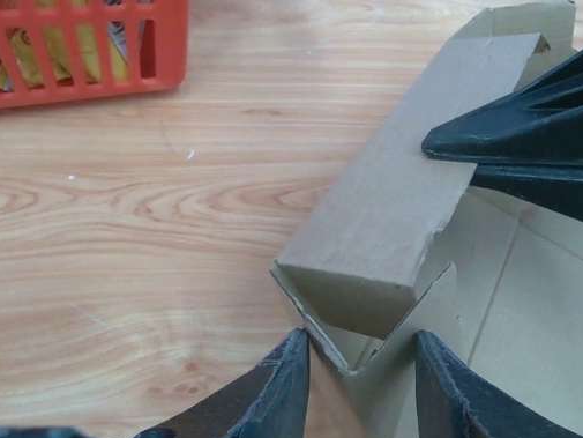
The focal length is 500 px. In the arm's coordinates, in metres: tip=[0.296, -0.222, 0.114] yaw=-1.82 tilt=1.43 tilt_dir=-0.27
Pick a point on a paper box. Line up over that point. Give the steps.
Paper box: at (419, 253)
Spot straight below the gripper: (350, 360)
Gap right in the picture ≈ 0.014 m
Gap up in the picture ≈ 0.022 m
Picture right, in the arm's axes = (cos(yaw), sin(yaw)) = (cos(-1.82), sin(-1.82)) = (-0.247, -0.969)
Picture up, in the arm's axes = (-sin(yaw), cos(yaw)) = (0.969, -0.247)
Move = gap right × picture right + gap up × picture up = 0.014 × (-0.247, -0.969) + 0.022 × (0.969, -0.247) = (0.018, -0.019) m
Target = tip + move = (0.296, -0.222) + (0.018, -0.019) = (0.314, -0.241) m
Length of the move = √(0.018² + (-0.019)²) = 0.026 m
Already lined up (within 0.02 m)? 0.026 ≥ 0.02, so no
